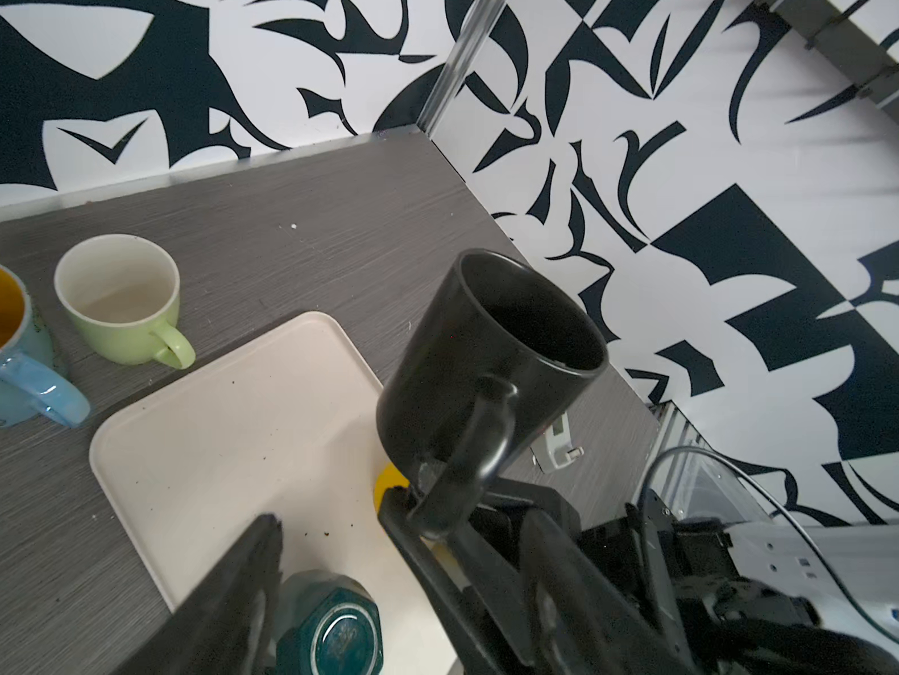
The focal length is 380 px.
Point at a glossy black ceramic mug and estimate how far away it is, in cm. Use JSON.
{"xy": [482, 358], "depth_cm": 15.4}
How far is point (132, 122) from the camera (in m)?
0.437
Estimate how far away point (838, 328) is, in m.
0.539
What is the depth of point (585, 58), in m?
0.615
